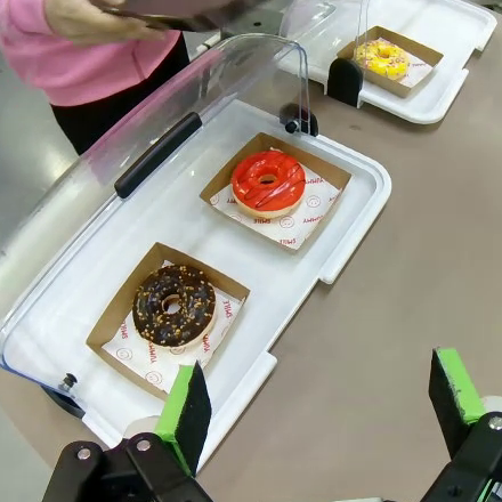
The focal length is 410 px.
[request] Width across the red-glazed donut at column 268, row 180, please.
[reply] Approximately 0.089 metres.
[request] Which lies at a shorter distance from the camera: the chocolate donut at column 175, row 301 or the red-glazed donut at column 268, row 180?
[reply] The chocolate donut.
